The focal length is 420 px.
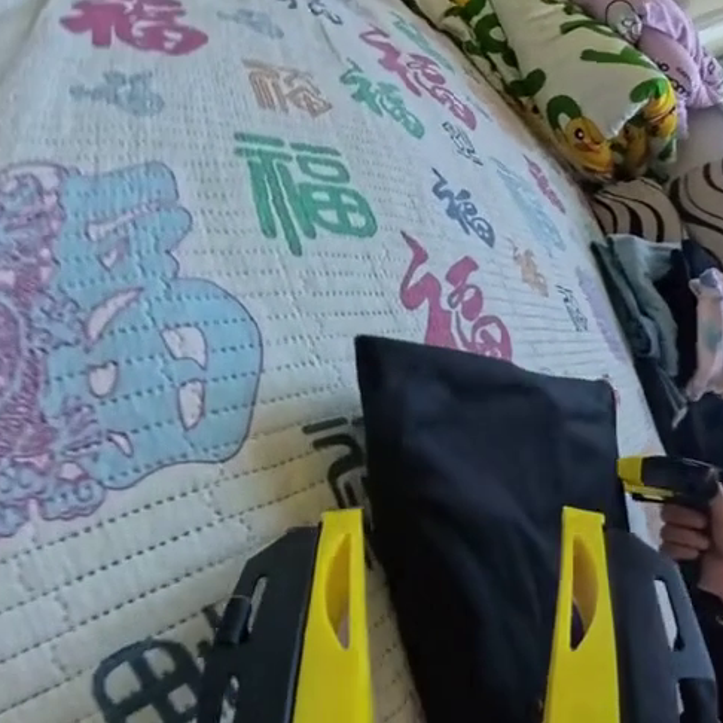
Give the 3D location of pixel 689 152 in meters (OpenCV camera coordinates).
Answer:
(0.867, -0.699, 0.940)

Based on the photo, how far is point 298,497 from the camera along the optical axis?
0.173 meters

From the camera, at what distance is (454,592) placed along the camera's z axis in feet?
0.507

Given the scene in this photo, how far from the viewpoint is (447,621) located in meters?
0.152

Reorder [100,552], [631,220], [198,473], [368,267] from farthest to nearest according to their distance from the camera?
[631,220] > [368,267] > [198,473] > [100,552]

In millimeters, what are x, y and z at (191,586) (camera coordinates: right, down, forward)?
(-65, 74, 132)

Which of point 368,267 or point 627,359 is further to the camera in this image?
point 627,359

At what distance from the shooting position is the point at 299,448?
18.6 centimetres

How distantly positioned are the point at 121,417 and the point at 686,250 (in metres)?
0.950

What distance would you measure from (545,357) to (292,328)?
261mm

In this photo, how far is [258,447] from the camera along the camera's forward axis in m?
0.174

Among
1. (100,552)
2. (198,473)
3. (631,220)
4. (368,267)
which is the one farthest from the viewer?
(631,220)

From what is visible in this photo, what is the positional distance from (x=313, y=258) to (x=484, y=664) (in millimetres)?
230

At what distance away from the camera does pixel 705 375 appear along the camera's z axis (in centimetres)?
62.2

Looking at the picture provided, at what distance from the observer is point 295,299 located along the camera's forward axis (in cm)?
22.6

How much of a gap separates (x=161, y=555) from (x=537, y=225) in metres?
0.583

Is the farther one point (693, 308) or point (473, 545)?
point (693, 308)

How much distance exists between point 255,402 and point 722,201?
4.001ft

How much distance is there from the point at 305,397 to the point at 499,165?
1.670ft

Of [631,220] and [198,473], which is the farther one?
[631,220]

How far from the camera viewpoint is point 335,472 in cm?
19.0

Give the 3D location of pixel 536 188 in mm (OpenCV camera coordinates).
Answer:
(270, -307, 657)

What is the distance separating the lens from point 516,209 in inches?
20.48
